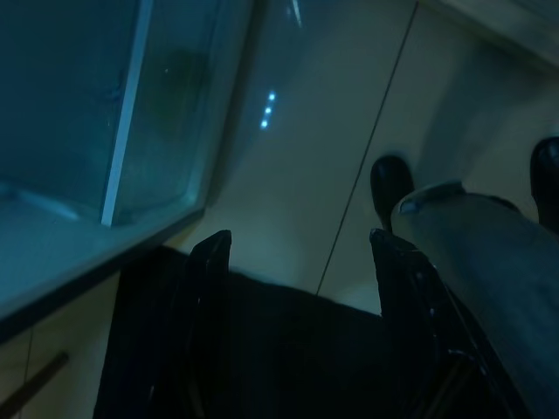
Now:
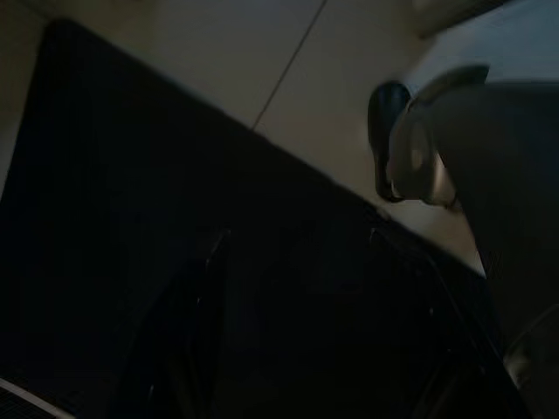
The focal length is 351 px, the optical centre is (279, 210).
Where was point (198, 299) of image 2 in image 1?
on the gripper
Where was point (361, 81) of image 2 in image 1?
hidden
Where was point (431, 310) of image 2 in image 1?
on the gripper
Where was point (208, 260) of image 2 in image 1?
on the gripper
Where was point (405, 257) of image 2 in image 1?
on the gripper
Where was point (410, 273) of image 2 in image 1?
on the gripper
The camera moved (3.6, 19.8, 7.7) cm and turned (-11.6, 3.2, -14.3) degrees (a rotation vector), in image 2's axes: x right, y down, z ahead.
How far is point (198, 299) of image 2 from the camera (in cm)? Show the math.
Match in image 1: it moves with the camera, so can't triangulate
Estimated depth ~ 7.5 cm
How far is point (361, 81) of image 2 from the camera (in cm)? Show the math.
Match in image 1: hidden, so can't triangulate
Estimated depth ~ 57.4 cm
